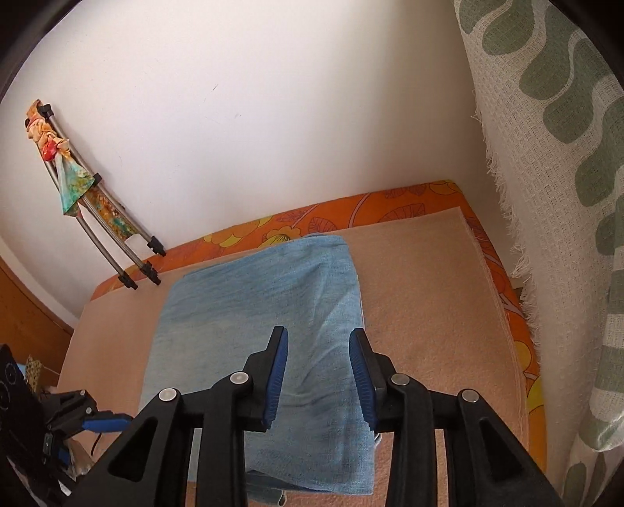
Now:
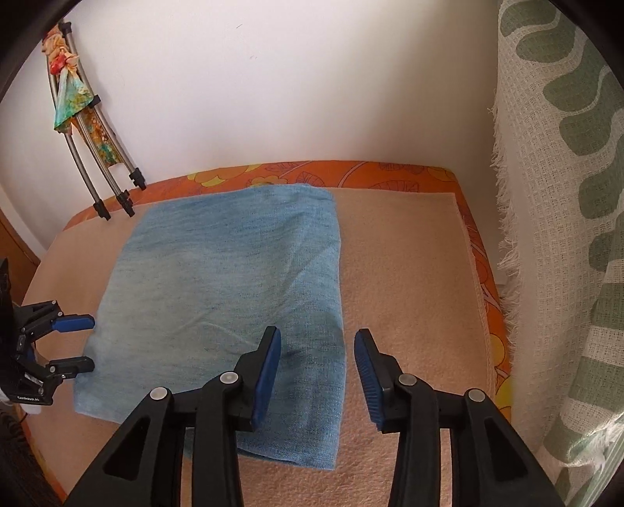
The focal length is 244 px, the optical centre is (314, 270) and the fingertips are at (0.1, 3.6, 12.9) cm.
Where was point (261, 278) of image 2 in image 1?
[294, 335]
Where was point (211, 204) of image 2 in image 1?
[234, 269]
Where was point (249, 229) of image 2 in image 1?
[274, 290]
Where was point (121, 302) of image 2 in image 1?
[166, 370]
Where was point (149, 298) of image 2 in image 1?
[194, 366]
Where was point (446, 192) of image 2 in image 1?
[452, 207]
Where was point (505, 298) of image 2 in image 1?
[524, 302]
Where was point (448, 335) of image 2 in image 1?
[474, 353]
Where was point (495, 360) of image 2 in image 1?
[522, 366]
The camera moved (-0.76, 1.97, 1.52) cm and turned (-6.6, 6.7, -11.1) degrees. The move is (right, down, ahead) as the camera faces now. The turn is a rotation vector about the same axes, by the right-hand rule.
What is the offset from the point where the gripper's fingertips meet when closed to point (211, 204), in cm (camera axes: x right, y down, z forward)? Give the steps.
Same point in image 1: (234, 269)
Lens distortion: too large to triangulate
Estimated depth ≈ 24.7 cm
Right of the camera ≈ -11.4 cm
Down from the camera ≈ -7.4 cm
Offset = (right, down, depth) - fingertips = (-11.4, -7.4, 24.7) - (0.1, 3.6, 12.9) = (-11.5, -11.0, 11.8) cm
If I closed now, would that point be between the fingertips? no
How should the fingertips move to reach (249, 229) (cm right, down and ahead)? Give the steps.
Same point in image 1: (274, 290)
Lens distortion: too large to triangulate
Estimated depth ≈ 22.4 cm
Right of the camera ≈ -6.2 cm
Down from the camera ≈ -3.9 cm
Offset = (right, down, depth) - fingertips = (-6.2, -3.9, 22.4) - (0.1, 3.6, 12.9) = (-6.3, -7.5, 9.5) cm
If I closed now, would that point be between the fingertips? no
